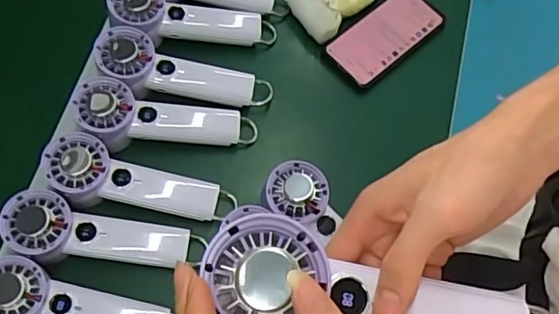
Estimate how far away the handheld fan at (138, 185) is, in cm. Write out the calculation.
Endpoints: (44, 151), (220, 220)
Physical size ≈ 19.6 cm
Size in the image = √((220 - 44)² + (220 - 151)²) = 189 px
Focal length ≈ 540 px
Depth = focal length × physical size / size in the image = 540 × 19.6 / 189 = 56.0 cm
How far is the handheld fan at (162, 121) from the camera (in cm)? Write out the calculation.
Endpoints: (73, 97), (252, 143)
Physical size ≈ 19.9 cm
Size in the image = √((252 - 73)² + (143 - 97)²) = 185 px
Depth = focal length × physical size / size in the image = 540 × 19.9 / 185 = 58.1 cm
